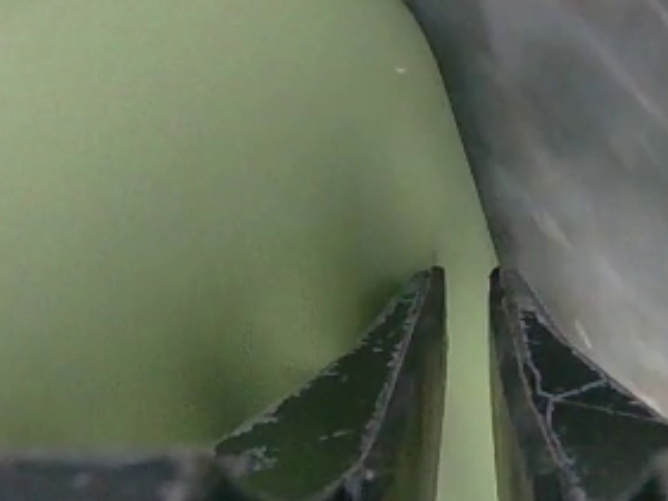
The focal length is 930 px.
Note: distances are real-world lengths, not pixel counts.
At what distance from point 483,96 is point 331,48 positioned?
2.9cm

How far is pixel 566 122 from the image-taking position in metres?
0.152

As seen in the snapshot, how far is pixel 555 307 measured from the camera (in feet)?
0.637

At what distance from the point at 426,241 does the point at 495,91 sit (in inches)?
1.14

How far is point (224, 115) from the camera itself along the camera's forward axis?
0.145 meters

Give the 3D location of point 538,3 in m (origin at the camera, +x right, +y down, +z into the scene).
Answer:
(0.031, -0.038, 0.138)

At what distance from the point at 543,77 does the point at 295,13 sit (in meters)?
0.042

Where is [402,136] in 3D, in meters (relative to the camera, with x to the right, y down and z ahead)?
(0.012, -0.020, 0.159)

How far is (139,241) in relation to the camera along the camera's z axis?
136 millimetres

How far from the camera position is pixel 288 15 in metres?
0.153

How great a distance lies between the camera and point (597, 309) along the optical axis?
18.3 cm

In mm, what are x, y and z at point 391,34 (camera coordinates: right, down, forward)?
(10, -37, 159)

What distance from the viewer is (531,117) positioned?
0.517 ft

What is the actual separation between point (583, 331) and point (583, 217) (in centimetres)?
3.6

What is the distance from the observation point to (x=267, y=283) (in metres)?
0.144

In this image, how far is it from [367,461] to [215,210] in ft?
0.235

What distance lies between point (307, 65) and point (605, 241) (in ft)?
0.206

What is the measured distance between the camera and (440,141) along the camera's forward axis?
16.5 cm
